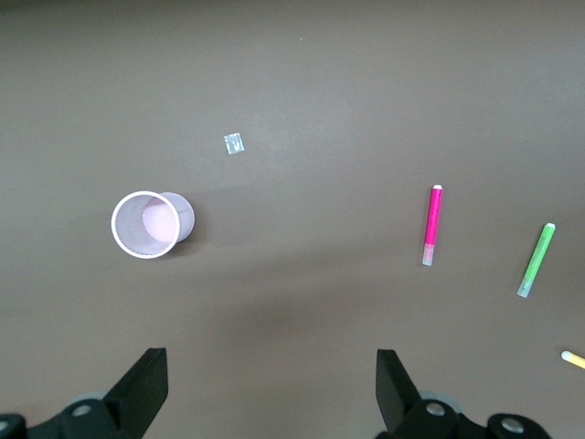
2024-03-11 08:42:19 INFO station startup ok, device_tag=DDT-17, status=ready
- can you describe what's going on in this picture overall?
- a plain grayish surface is seen from above, with a pale cup on the left and a few brightly colored markers on the right. there's also a small shiny clear scrap near the cup. two black gripper fingers poke in from the bottom edge.
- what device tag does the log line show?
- the device tag in the log is DDT-17.
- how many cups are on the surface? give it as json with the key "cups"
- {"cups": 1}
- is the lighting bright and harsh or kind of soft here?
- fairly soft and a bit dim
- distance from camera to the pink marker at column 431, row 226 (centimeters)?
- 57.4 cm.
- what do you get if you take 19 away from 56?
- 56 minus 19 is 37.
